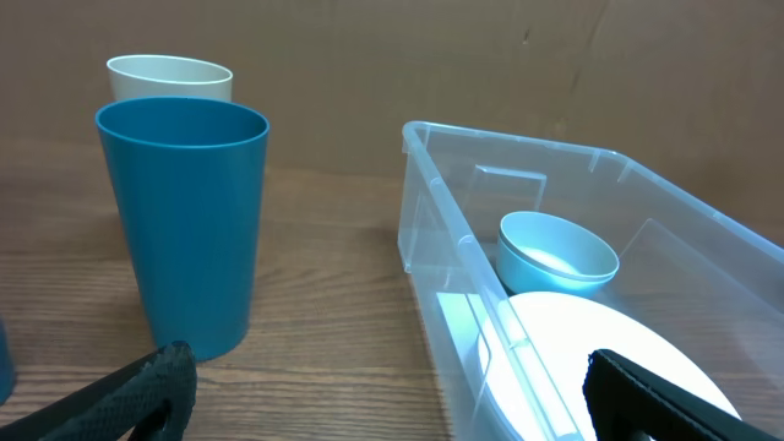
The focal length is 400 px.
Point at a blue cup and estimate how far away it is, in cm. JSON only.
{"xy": [185, 221], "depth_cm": 21.8}
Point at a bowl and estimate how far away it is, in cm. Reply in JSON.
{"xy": [557, 250], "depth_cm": 45.7}
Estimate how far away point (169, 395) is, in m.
0.084
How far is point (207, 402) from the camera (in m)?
0.257
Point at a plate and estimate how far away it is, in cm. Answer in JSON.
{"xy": [635, 343], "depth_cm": 33.6}
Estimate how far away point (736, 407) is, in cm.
33.7
